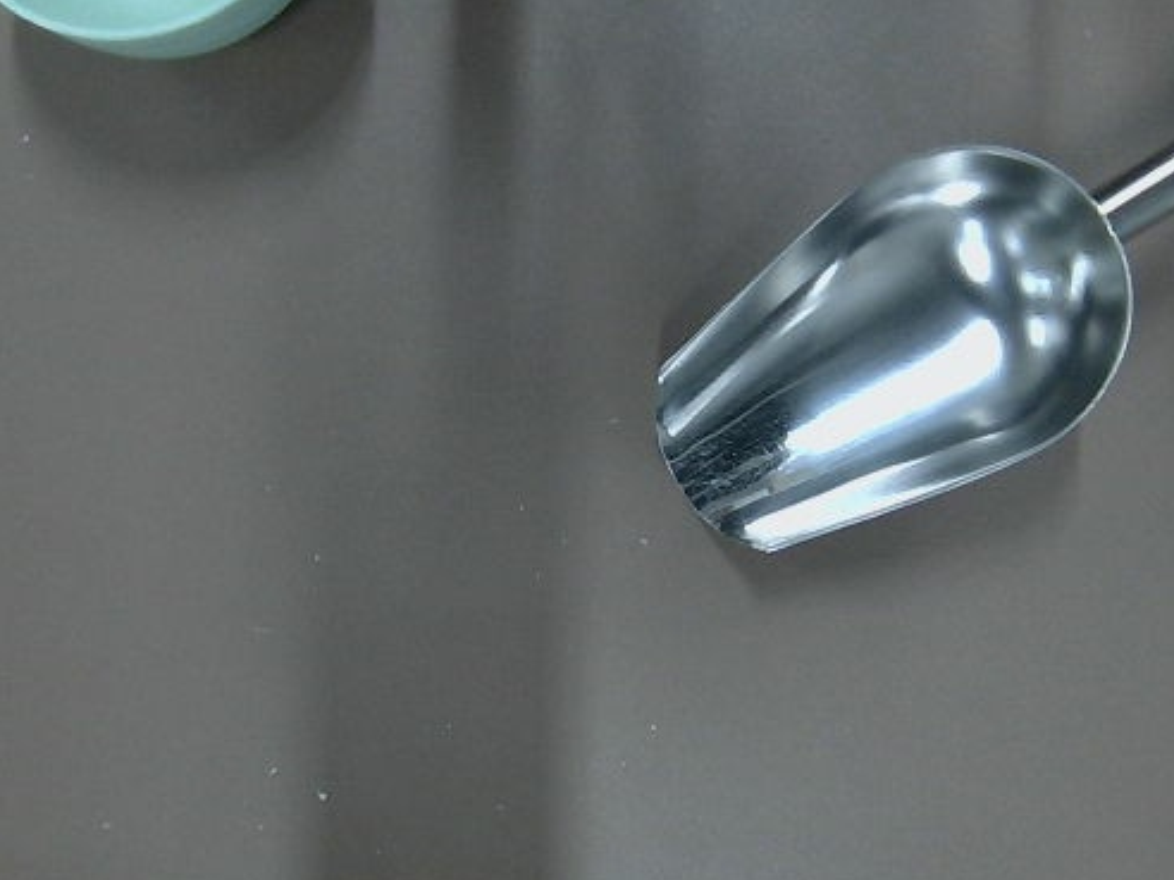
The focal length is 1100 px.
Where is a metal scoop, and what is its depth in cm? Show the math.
Location: (941, 325)
Edge pixels: (954, 148), (1070, 428)
Span in the image = √((1070 - 954)² + (428 - 148)²) = 303 px
Real span ≈ 9.3 cm
Depth = focal length × real span / span in the image = 1100 × 9.3 / 303 = 33.8 cm
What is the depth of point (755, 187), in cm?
37.8
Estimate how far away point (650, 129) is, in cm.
38.2
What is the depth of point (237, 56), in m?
0.397
